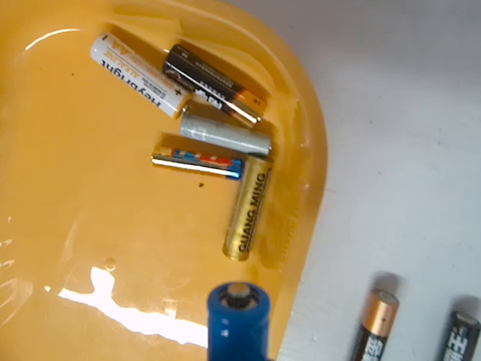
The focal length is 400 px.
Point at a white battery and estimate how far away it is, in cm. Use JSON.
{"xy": [121, 61], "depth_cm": 18.1}
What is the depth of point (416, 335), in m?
0.203
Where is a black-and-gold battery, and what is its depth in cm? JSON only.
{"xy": [379, 312], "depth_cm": 19.1}
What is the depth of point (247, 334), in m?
0.084
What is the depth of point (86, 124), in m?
0.198
